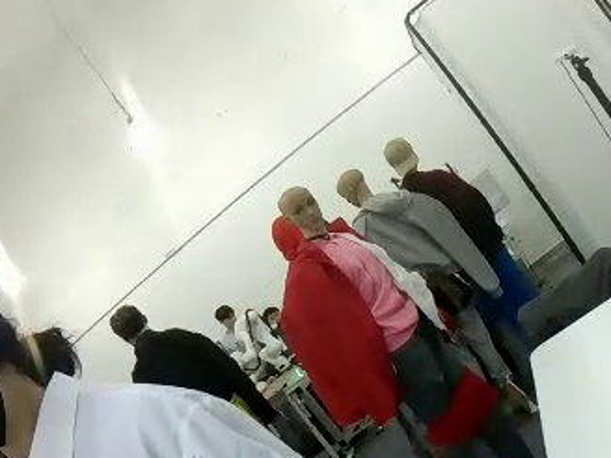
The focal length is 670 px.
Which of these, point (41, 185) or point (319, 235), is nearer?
point (319, 235)

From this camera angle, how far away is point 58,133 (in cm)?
589.9

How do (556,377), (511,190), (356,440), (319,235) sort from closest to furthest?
(556,377) < (319,235) < (511,190) < (356,440)

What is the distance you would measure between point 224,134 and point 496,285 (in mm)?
3051

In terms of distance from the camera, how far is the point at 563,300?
2.108 m

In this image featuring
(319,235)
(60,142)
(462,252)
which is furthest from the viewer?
(60,142)

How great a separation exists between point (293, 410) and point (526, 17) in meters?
3.084

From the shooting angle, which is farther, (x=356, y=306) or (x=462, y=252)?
(x=462, y=252)

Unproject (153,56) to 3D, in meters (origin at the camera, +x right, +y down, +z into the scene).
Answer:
(-1.320, -1.506, 5.608)

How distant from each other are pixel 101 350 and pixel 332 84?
3.225 meters

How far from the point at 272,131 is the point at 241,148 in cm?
30.7

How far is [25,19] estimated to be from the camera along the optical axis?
5.673 m

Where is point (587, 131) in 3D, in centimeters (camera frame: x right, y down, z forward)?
(147.9, -55.6, 333.0)

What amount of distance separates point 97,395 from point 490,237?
2828 millimetres

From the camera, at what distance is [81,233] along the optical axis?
6020 mm

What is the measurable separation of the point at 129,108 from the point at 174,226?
1.121 metres

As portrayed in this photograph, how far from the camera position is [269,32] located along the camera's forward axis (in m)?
5.359

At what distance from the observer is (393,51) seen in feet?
16.946

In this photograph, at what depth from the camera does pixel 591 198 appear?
11.019 feet

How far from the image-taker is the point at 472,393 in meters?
2.375

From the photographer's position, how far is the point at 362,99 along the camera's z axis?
5.275 meters

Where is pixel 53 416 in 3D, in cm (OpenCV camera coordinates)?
(-32.1, 22.3, 77.7)

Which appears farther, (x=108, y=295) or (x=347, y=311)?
(x=108, y=295)
